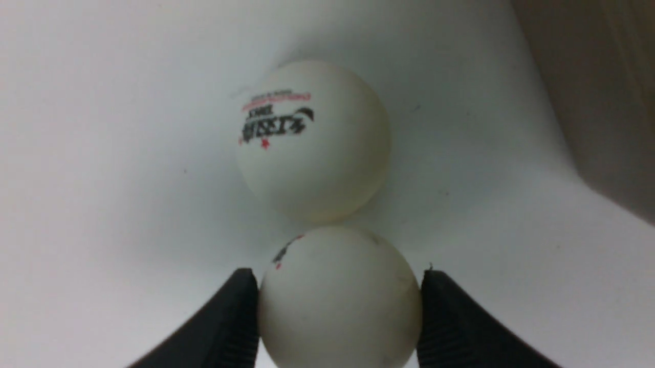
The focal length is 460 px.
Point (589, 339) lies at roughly 14 cm from the camera.
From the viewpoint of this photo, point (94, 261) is 14 cm away.
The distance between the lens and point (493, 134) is 14 cm.
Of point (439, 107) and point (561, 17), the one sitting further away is point (439, 107).
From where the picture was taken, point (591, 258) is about 14 cm away.
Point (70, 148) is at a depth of 14 cm.
